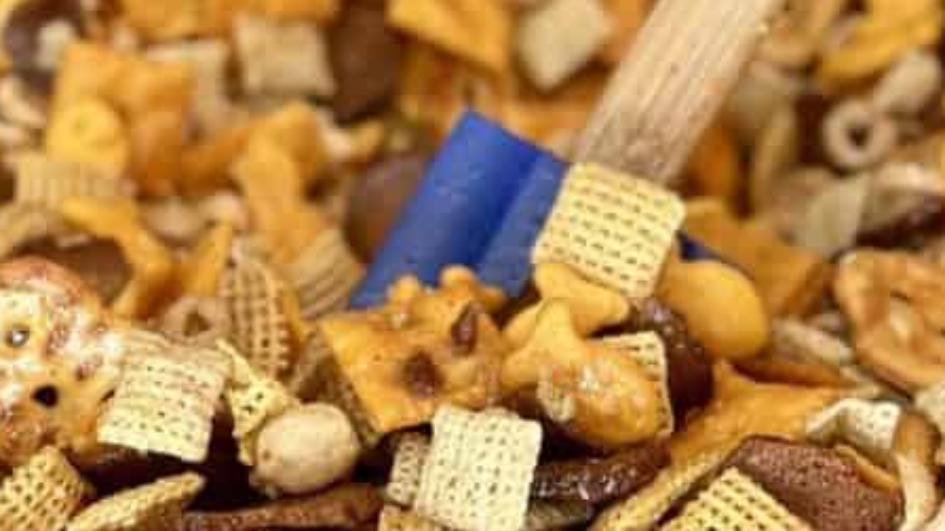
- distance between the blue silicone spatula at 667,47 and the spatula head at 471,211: 4.3cm
